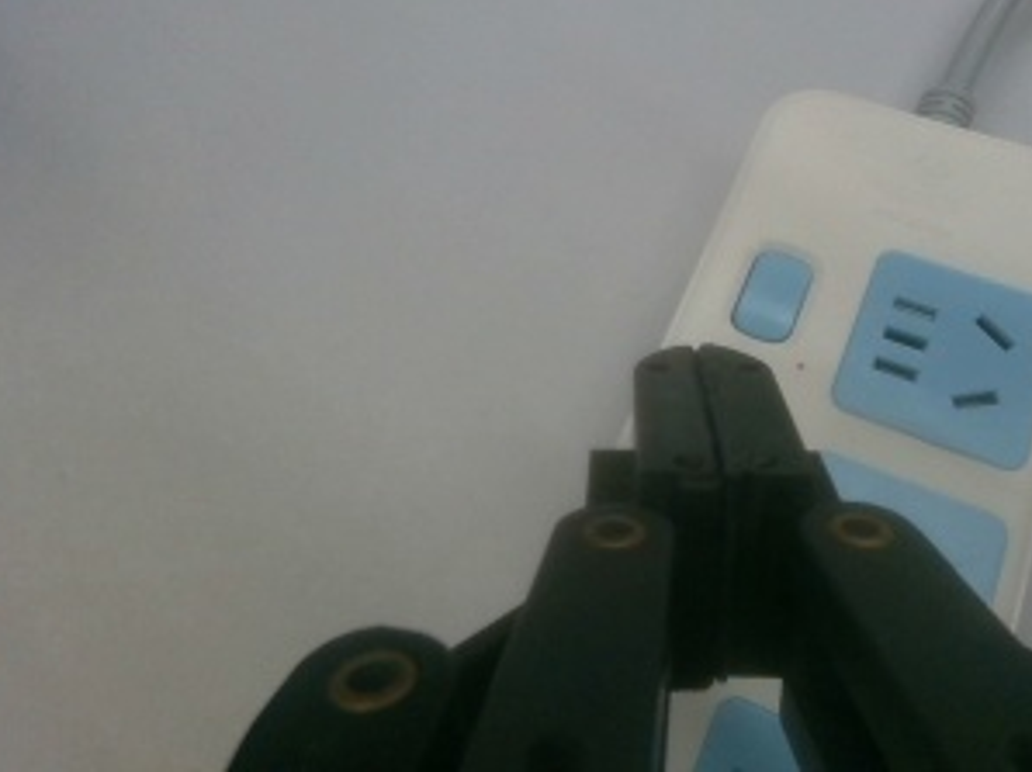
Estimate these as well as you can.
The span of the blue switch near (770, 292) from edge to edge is 1.2 centimetres.
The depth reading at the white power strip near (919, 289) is 14.0 centimetres.
